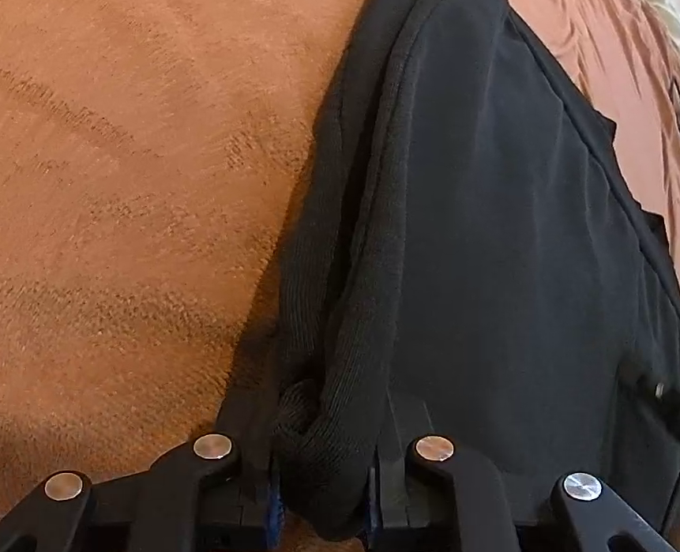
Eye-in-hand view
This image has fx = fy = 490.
Relative to the camera, the point at x=355, y=403 sits at a depth of four inches.
Relative to the camera, the point at x=276, y=242 sits at a depth of five inches.
Relative to the camera, the point at x=547, y=520 sits at a depth of three inches.
Relative to the camera, the point at x=92, y=417 sits at a depth of four inches.
Relative to the camera, the point at x=94, y=353 sits at a depth of four inches.
Relative to the camera, the point at x=92, y=362 sits at a depth of four inches.
From the lens, the point at x=23, y=53 is about four inches away.
